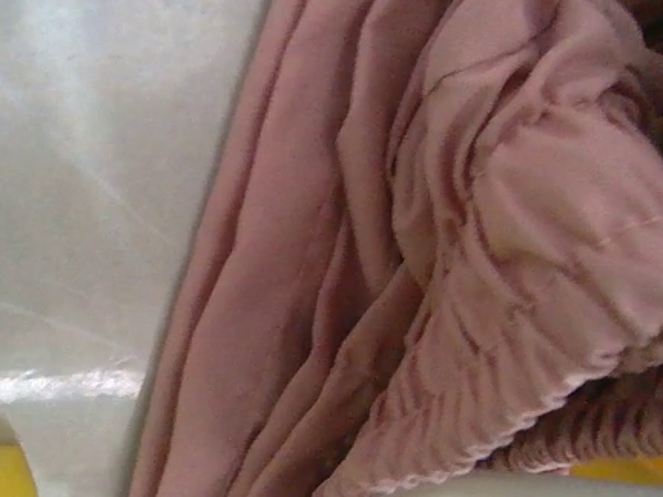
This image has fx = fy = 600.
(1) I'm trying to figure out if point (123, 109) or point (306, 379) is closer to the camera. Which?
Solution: Point (123, 109)
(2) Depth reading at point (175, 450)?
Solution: Approx. 0.102 meters
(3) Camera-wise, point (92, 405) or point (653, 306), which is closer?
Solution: Point (653, 306)
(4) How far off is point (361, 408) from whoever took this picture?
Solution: Approx. 0.105 meters
